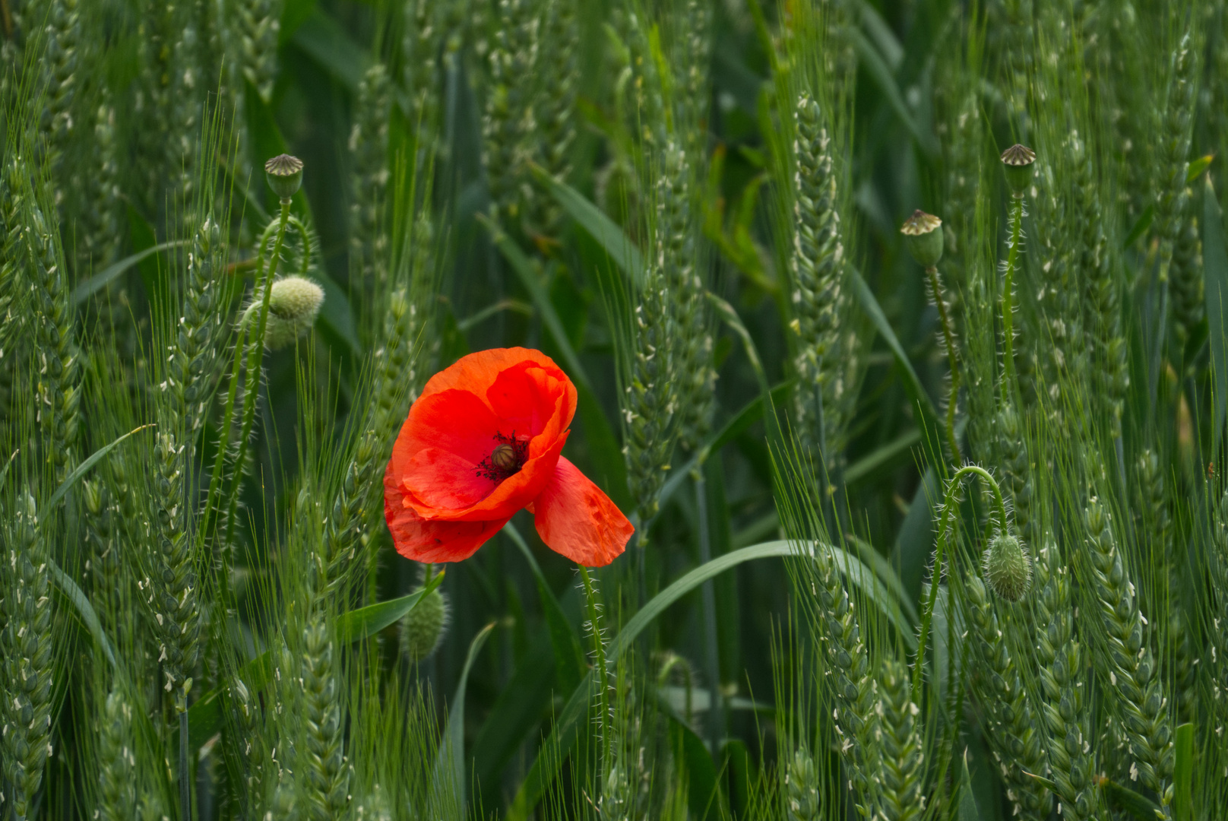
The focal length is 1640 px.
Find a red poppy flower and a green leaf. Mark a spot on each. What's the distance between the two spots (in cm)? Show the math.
Red poppy flower: pixel (495, 464), depth ≈ 47.2 cm
Green leaf: pixel (264, 661), depth ≈ 45.3 cm
Offset across the image ≈ 8.3 cm
Depth offset = 47.2 − 45.3 = 1.9 cm
Distance = √(offset across the image² + depth offset²) = √(8.3² + 1.9²) = 8.5 cm
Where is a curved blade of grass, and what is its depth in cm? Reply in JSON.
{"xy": [457, 727], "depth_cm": 49.2}
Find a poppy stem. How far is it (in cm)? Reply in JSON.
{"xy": [254, 366], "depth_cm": 47.0}
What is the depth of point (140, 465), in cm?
46.2
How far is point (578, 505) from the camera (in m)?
0.45
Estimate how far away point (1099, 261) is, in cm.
51.7
